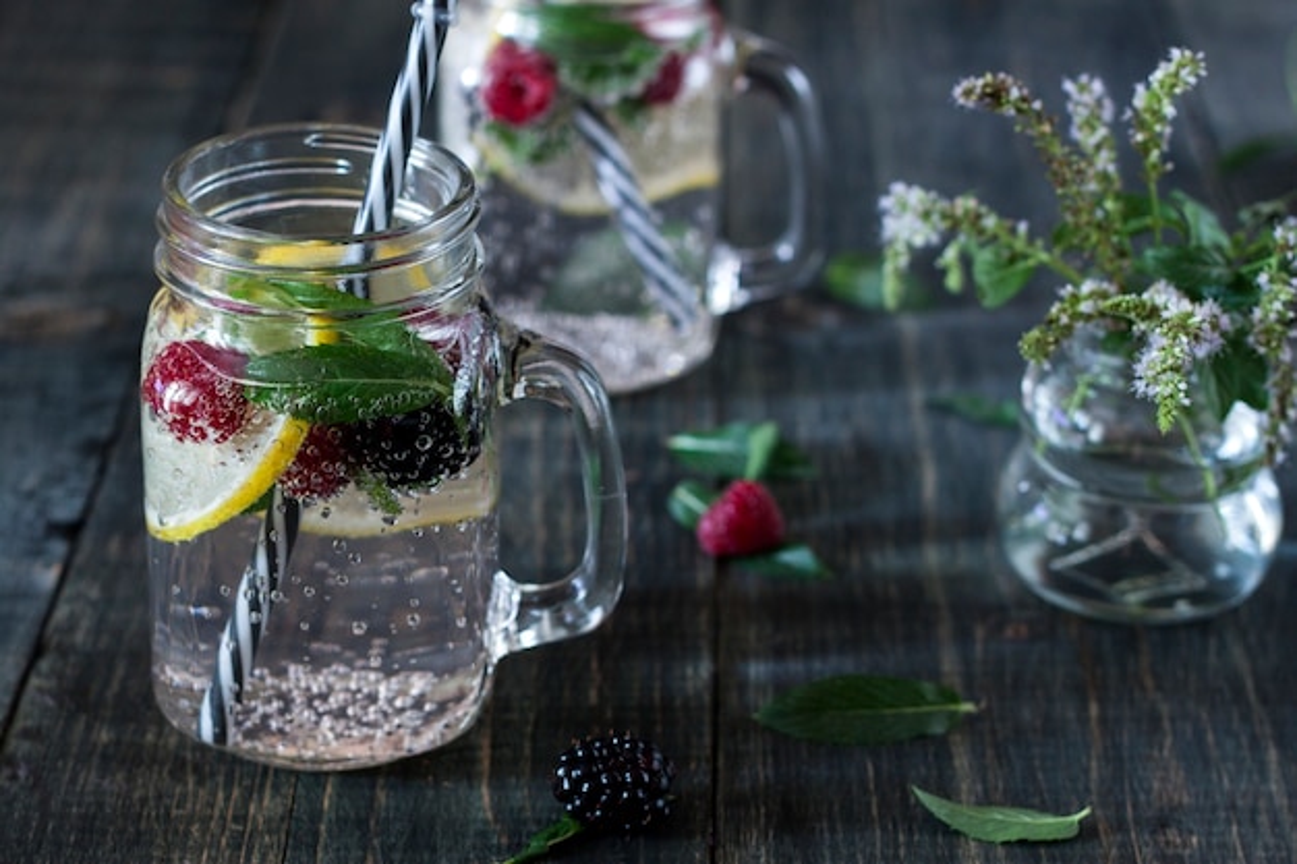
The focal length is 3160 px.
Could you tell me the width of the mint sprig at (x=342, y=359)?
(a) 9mm
(b) 15mm
(c) 25mm
(d) 42mm
(c)
What's the grasp width for the clear glass mug at (x=340, y=456)?
(a) 226mm
(b) 145mm
(c) 93mm
(d) 353mm
(c)
From the image, estimate how long the lemon slice at (x=235, y=461) really is.
(a) 65mm
(b) 14mm
(c) 24mm
(d) 39mm
(a)
Do you think the clear glass mug at (x=340, y=456) or the black and white striped straw at (x=637, y=220) is closer to the camera?
(a) the clear glass mug
(b) the black and white striped straw
(a)
